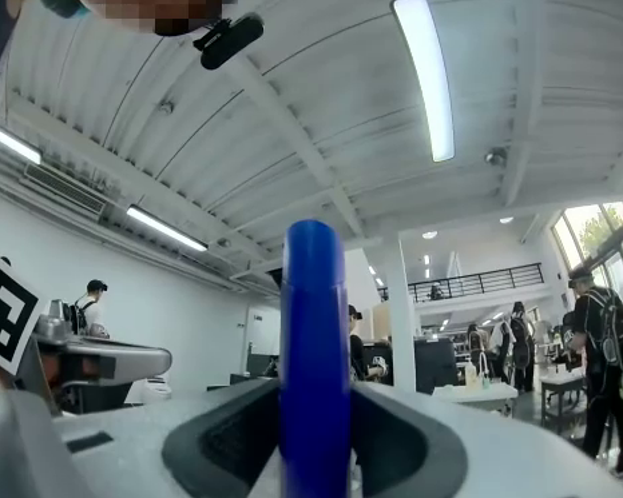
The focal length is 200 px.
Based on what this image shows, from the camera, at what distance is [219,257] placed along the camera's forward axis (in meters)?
3.345

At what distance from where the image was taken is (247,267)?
12.399 ft

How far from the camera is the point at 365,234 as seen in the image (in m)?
2.646

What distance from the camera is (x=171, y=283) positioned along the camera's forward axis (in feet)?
10.759

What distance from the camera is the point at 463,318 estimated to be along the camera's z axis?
17.936ft

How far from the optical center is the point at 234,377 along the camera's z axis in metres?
2.150

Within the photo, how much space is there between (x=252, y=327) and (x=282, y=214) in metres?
3.202

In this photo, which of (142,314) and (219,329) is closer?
(142,314)

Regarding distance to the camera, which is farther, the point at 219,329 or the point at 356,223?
the point at 219,329

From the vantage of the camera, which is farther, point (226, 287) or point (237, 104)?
point (226, 287)

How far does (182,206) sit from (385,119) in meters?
2.362

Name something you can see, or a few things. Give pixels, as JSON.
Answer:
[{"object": "bottle", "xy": [309, 346]}]

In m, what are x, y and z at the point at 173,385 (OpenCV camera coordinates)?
(-2.504, 2.304, 2.659)

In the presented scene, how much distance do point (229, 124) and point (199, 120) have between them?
0.259 m

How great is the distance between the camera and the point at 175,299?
10.714 ft

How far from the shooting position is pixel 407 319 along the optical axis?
75.51 inches

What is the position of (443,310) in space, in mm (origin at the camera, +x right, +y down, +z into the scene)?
(4161, 1815, 5437)

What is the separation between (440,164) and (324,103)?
4.113 ft
